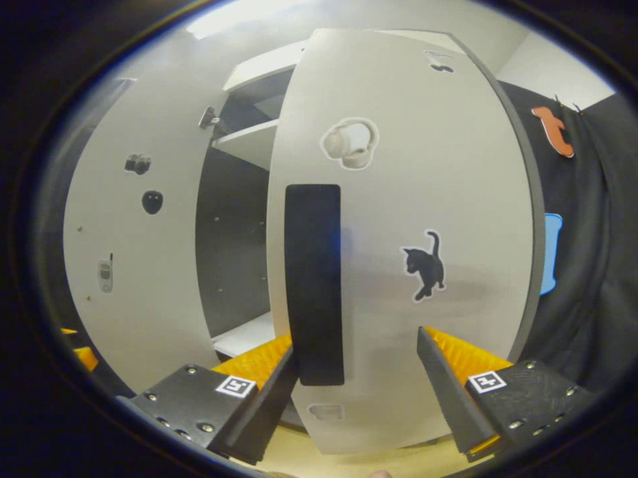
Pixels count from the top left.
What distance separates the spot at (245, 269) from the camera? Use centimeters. 47.8 centimeters.
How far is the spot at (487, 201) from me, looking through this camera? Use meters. 0.135 meters.
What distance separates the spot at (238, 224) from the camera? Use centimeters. 46.2 centimeters.
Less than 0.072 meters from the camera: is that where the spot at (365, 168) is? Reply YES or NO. NO.
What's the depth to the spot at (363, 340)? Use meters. 0.148 meters.
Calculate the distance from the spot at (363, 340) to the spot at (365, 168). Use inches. 6.1 inches.
